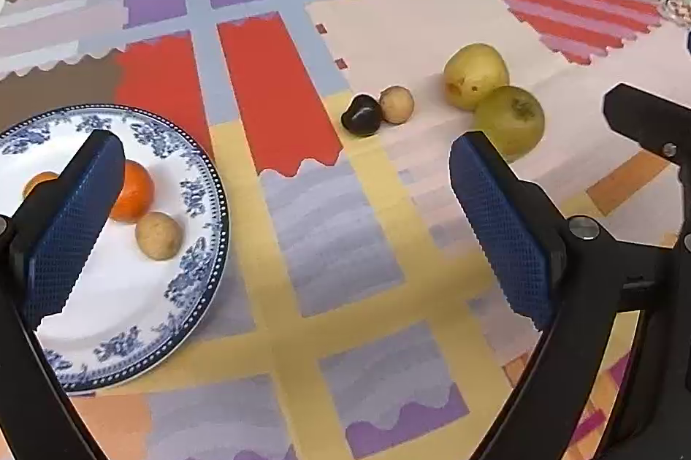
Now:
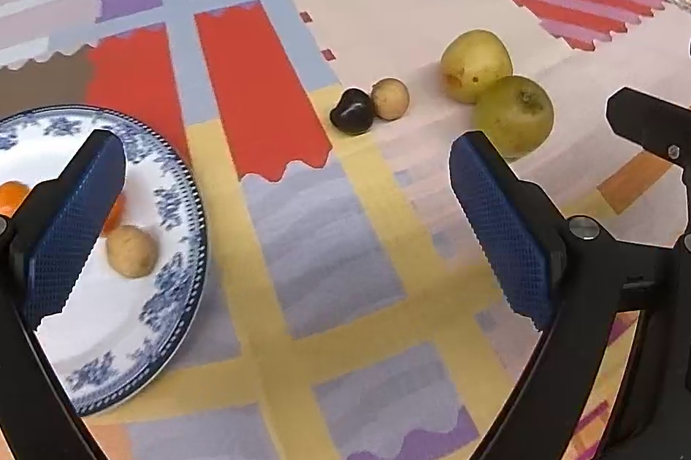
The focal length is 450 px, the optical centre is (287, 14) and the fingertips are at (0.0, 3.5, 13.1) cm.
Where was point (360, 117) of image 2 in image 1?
[368, 120]
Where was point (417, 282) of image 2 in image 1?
[416, 269]
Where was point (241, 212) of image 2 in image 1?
[259, 203]
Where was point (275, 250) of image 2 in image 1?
[289, 237]
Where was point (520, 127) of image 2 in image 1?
[513, 132]
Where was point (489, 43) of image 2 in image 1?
[488, 55]
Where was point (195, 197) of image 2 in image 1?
[218, 188]
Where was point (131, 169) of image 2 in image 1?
[159, 163]
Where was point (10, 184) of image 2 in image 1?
[44, 175]
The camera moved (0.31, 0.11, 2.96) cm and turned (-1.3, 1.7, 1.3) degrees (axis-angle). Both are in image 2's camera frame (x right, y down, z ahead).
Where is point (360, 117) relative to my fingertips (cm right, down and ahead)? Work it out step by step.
In image 1: (368, 120)
Lens distortion: too large to triangulate
Depth: about 26.8 cm
Right of the camera: about 4.4 cm
Down from the camera: about 6.3 cm
Offset = (right, down, depth) - fingertips = (4.4, 6.3, 26.8) - (0.0, 3.5, 13.1) = (4.4, 2.8, 13.7) cm
Between the fingers? no
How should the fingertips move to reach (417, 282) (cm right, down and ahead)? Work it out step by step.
In image 1: (416, 269)
Lens distortion: too large to triangulate
Depth: about 19.3 cm
Right of the camera: about 6.6 cm
Down from the camera: about 13.7 cm
Offset = (right, down, depth) - fingertips = (6.6, 13.7, 19.3) - (0.0, 3.5, 13.1) = (6.6, 10.2, 6.2) cm
Between the fingers? no
